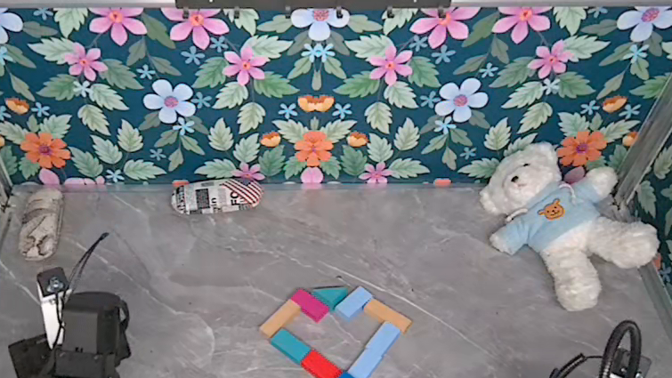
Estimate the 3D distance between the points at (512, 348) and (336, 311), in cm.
27.7
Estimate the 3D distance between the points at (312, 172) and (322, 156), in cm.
4.4
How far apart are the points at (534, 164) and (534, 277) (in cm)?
19.8
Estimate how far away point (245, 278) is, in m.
1.100
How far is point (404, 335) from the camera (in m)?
1.022
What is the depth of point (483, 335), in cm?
102.9
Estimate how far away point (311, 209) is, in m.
1.203
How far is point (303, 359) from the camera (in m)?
0.975
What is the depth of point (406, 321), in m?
1.027
